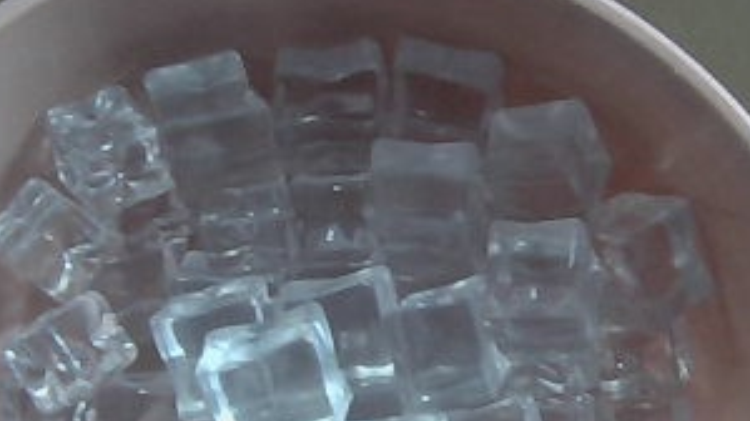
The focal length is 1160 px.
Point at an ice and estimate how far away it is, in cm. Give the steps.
Pixel: (545, 164)
Edges: (484, 170), (606, 153)
Span in the image = sqrt((606 - 484)^2 + (170 - 153)^2) = 123 px
Physical span: about 2.6 cm
Depth = focal length * physical span / span in the image = 1160 * 2.6 / 123 = 24.5 cm
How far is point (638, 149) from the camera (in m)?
0.24
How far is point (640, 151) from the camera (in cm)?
23.8
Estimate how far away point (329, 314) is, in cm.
24.7
